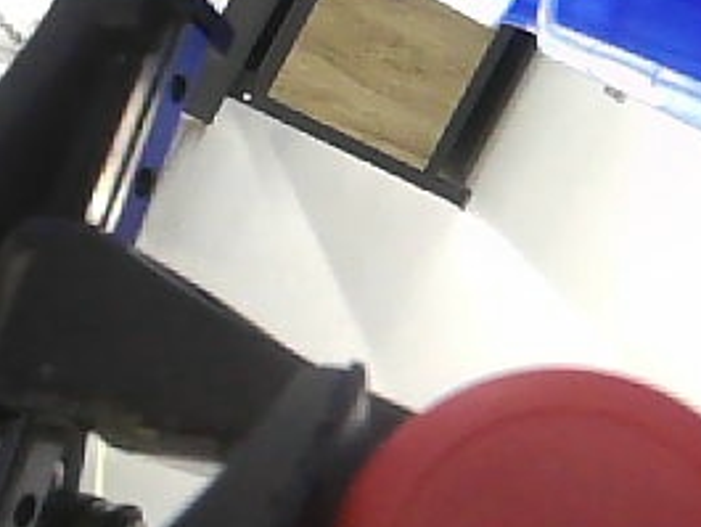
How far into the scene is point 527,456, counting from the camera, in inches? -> 4.1 in
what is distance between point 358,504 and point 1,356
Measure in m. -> 0.084 m
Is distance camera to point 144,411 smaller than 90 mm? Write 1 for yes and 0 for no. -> 0
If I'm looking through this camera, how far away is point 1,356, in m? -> 0.174 m
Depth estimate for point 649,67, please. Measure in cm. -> 45.1 cm
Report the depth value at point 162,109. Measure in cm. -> 17.3 cm
